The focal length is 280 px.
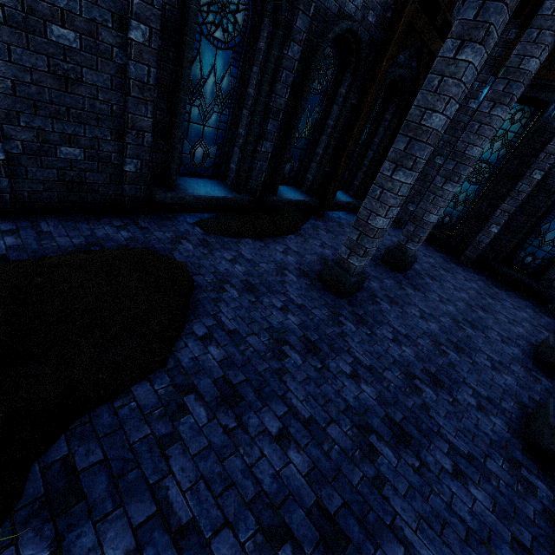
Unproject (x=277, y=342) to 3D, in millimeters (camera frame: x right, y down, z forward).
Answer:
(-6, 925, 3975)

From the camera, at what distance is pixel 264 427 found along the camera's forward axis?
2893 mm

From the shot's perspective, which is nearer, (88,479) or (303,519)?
(88,479)

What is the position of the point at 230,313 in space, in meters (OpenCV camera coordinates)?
(-0.71, 0.54, 4.15)

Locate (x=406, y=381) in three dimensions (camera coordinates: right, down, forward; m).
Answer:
(1.94, 1.56, 4.18)

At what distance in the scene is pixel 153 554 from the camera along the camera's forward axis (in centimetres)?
190

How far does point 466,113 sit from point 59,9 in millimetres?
11709

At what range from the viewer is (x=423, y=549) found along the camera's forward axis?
8.04ft

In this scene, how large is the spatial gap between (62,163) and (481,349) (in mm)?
8438

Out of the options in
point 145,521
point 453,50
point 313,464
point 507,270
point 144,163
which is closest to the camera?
point 145,521

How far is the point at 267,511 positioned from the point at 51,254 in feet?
13.8

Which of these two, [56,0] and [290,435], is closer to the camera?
[290,435]

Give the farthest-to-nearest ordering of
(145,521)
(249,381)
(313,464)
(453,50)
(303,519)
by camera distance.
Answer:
(453,50), (249,381), (313,464), (303,519), (145,521)

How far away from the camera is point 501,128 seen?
9.70m

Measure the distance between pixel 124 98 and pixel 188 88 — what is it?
112 centimetres

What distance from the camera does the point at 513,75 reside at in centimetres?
554

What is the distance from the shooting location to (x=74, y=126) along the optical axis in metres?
4.27

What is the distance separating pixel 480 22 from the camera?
3514 millimetres

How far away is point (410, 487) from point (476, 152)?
6.71m

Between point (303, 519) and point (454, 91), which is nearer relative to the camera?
point (303, 519)

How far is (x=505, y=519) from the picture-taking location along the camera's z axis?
2.92 meters

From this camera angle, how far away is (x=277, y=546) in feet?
7.04

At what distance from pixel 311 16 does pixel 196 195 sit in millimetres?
4401
